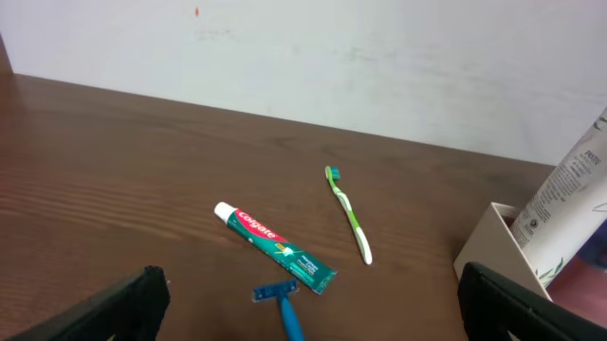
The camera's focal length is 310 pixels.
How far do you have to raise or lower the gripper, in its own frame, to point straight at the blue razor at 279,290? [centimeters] In the gripper frame, the vertical correction needed to align with the blue razor at 279,290 is 14.9 centimeters down.
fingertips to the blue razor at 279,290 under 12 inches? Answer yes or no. yes
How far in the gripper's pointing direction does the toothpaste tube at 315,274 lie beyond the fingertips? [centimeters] About 14.9 centimeters, forward only.
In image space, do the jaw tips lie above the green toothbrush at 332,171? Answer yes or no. No.
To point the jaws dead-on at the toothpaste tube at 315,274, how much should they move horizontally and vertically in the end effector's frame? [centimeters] In the end effector's frame, pointing the fingers straight at the toothpaste tube at 315,274 calls for a shift of 0.9 centimeters to the right and 14.4 centimeters down.
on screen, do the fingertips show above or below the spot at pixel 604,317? The fingertips appear above the spot at pixel 604,317 in the frame.
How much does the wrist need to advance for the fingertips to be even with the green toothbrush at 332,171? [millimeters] That'd be 337 millimeters.
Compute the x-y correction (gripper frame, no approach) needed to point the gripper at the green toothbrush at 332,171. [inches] Move 1.5 inches to the right and 5.1 inches down.
